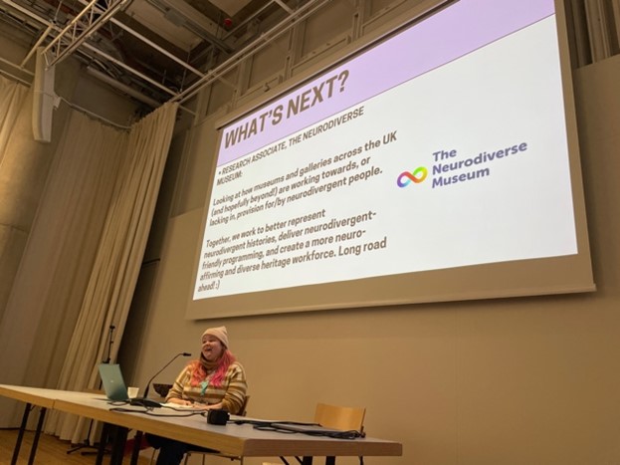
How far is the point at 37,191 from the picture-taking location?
5.09m

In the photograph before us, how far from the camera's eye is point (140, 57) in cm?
607

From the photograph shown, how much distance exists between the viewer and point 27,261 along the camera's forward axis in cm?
511

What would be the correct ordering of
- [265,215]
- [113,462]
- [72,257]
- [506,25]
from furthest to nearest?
[72,257] → [265,215] → [506,25] → [113,462]

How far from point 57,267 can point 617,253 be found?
17.1ft

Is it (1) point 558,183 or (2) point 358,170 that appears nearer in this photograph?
(1) point 558,183

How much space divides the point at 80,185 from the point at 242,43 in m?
2.49

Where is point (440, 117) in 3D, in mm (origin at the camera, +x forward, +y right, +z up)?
(2594, 704, 618)

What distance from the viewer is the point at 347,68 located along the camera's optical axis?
3383 millimetres

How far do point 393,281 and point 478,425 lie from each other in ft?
2.59

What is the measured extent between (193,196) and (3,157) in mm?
2007

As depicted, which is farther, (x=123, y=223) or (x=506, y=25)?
(x=123, y=223)

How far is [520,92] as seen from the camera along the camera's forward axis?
2309mm

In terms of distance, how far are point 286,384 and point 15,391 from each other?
154 cm

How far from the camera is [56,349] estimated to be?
5078mm

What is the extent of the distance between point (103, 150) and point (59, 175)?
2.03 feet

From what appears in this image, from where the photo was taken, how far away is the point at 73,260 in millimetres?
5363

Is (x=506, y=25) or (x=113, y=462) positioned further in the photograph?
(x=506, y=25)

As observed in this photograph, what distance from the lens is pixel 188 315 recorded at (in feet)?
13.0

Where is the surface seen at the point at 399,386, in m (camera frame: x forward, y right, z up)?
(2.54, 0.47, -0.82)

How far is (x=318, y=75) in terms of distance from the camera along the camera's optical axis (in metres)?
3.65

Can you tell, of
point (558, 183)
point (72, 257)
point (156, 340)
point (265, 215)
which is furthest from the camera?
point (72, 257)

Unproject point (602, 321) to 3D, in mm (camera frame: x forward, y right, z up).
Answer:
(1972, 1202, -364)
